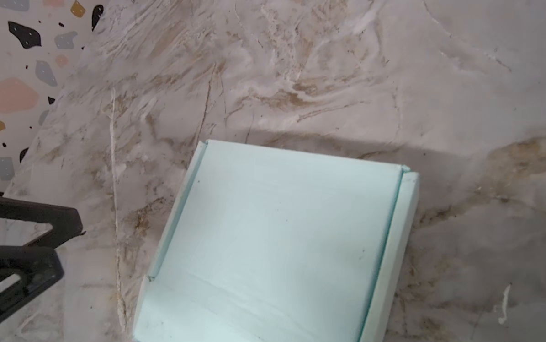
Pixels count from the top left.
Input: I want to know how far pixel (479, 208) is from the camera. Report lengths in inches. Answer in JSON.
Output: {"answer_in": 6}
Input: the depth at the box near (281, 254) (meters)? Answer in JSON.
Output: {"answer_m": 0.17}
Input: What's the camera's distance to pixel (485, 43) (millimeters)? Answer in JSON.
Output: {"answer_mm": 200}
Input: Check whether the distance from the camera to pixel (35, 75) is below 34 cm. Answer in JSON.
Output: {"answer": false}
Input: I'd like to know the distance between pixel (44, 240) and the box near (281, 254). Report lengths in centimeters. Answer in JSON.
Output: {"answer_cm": 14}
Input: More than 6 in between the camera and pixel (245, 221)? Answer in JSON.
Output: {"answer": true}
